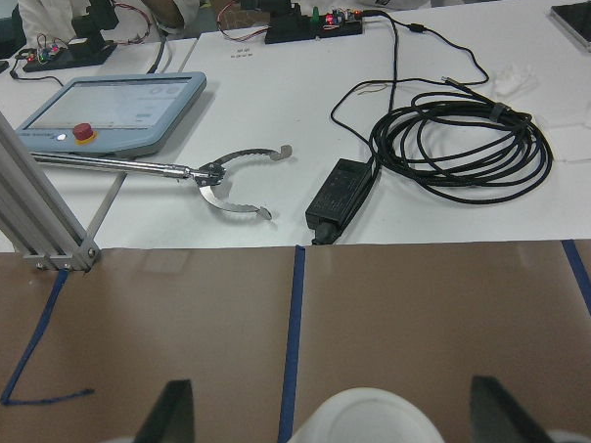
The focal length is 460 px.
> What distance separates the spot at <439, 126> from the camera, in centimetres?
It's about 65.3 centimetres away.
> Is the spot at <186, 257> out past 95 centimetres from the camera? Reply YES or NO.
NO
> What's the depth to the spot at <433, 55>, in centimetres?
Looks like 79.7 centimetres.
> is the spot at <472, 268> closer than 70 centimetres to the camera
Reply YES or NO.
YES
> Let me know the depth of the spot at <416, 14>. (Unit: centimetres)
Maybe 91.5 centimetres.
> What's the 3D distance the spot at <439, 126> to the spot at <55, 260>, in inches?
20.4 inches or so.
